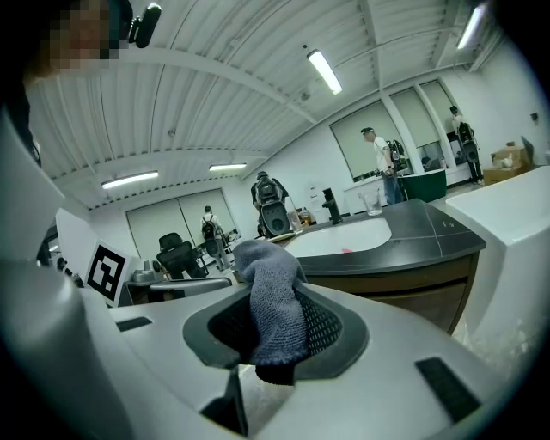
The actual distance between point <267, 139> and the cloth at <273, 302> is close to 4.13 m.
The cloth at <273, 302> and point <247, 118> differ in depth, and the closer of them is the cloth at <273, 302>.
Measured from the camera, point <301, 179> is 3.94 m away.
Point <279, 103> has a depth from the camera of 2.12 m.
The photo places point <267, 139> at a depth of 3.44 m.
